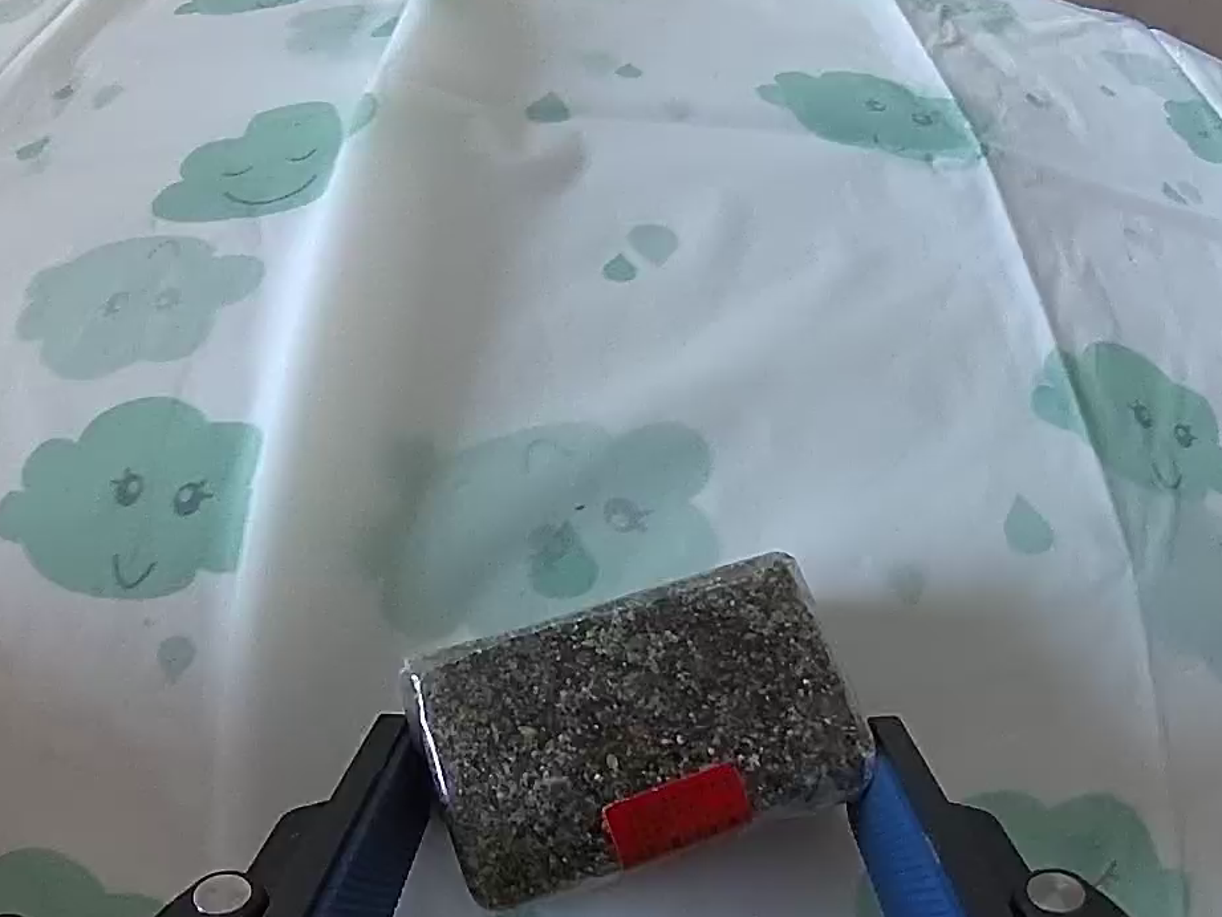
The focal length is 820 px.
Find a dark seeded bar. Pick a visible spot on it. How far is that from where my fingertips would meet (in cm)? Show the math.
Where the fingertips would meet: at (640, 737), depth: about 13.1 cm
Dark seeded bar: at (694, 678), depth: about 10.5 cm
Ahead = object depth - fingertip depth = 10.5 - 13.1 = -2.6 cm
Right of the fingertips: about 0.7 cm
Down from the fingertips: about -1.5 cm
Straight-line distance = sqrt(ahead^2 + right^2 + down^2) = sqrt((-2.6)^2 + 0.7^2 + (-1.5)^2) = 3.1 cm
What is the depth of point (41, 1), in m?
0.229
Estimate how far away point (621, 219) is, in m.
0.180
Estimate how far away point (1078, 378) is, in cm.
17.6
